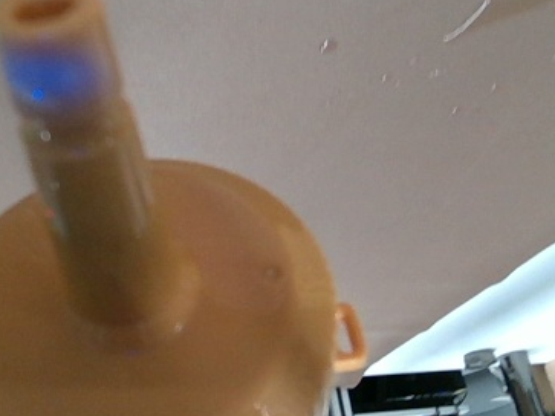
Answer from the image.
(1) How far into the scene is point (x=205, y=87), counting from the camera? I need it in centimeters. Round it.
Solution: Maybe 38 cm.
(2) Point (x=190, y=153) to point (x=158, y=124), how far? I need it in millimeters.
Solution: About 42 mm, straight-line.
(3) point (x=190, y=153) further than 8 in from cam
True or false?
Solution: True
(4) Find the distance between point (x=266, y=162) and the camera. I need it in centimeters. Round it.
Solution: It's 47 cm away.
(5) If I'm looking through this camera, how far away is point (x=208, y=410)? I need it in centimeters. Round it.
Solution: Its depth is about 7 cm.
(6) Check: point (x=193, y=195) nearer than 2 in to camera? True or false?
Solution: False
